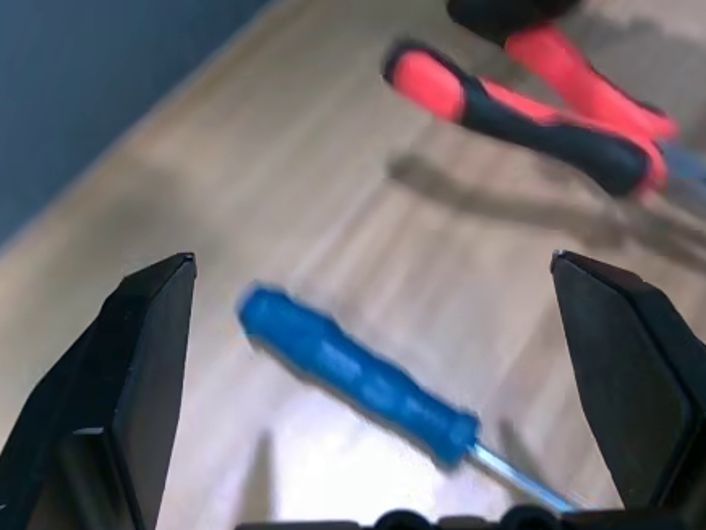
Q: Estimate the distance that separates the point at (114, 430) and the point at (604, 402). Report lengths in inches. Round it. Tell me briefly.
A: About 3 in, straight-line.
Q: the depth at the point at (172, 247), in inches? Round it. Tell me briefly.
A: Around 10 in.
Q: please estimate depth for the point at (115, 404)
Report lengths in inches. Round it. Tell me briefly.
A: It's about 3 in away.
Q: Please report the distance between the lens and the point at (63, 451). Report lengths in inches. Round it. Tell me briefly.
A: It's about 3 in away.
Q: How far back is the point at (491, 449) relative to the point at (548, 524), as seen by the camera, in inches? Round it. Tell me briefly.
A: 6 in behind.
